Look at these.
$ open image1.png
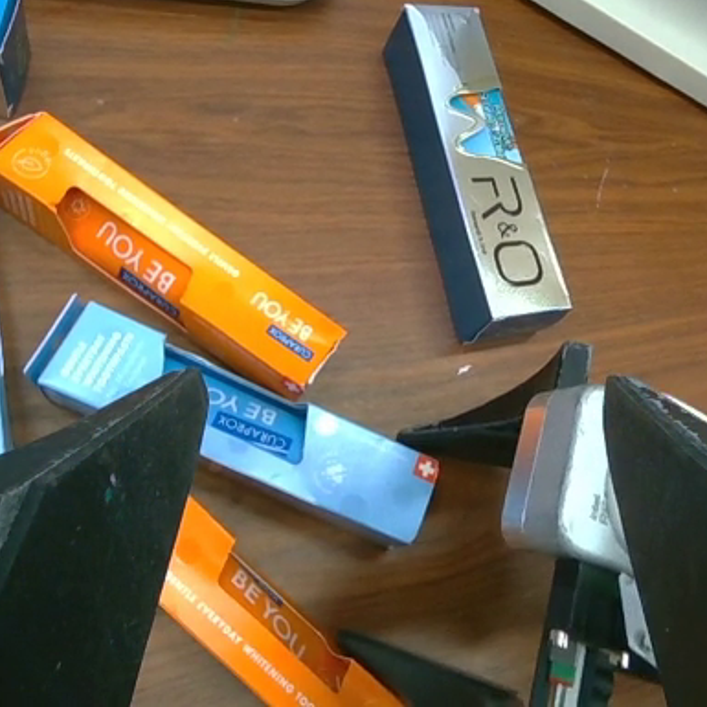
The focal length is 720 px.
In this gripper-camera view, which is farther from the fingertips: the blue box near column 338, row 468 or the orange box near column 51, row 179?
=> The orange box.
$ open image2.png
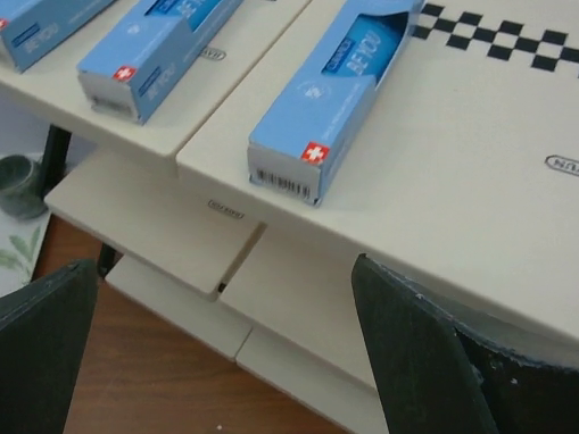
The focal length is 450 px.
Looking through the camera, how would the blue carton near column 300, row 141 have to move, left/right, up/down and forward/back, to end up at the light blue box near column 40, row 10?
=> 155mm left, 102mm up and 95mm forward.
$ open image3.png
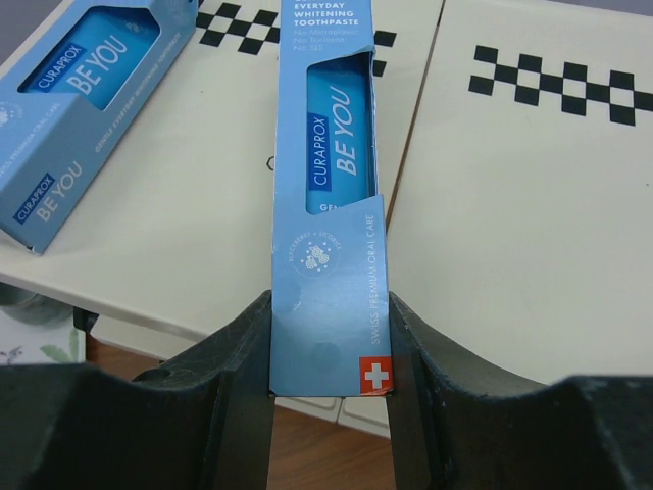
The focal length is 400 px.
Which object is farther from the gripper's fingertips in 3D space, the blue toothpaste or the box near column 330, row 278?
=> The blue toothpaste.
